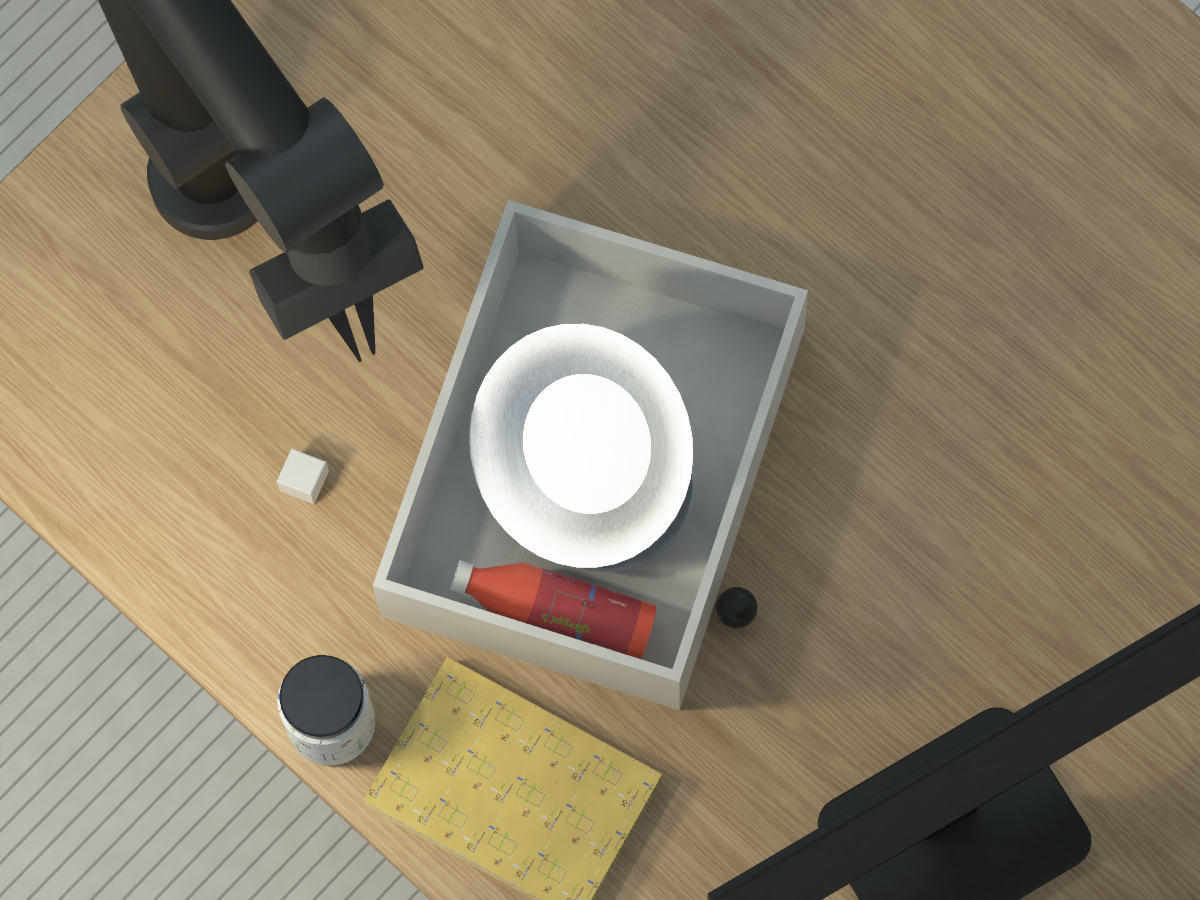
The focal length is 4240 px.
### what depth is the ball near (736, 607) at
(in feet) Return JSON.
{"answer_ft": 13.2}

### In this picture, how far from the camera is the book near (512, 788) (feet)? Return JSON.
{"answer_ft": 13.1}

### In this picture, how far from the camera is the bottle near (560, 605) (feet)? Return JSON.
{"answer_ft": 13.0}

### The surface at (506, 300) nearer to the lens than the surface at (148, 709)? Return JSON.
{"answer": true}

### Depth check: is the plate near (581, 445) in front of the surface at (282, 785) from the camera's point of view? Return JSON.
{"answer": true}

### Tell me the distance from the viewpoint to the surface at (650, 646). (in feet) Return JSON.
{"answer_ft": 13.3}

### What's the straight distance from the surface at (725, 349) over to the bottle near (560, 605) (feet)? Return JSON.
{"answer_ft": 1.1}

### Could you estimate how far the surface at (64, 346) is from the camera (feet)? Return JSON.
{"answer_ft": 13.6}

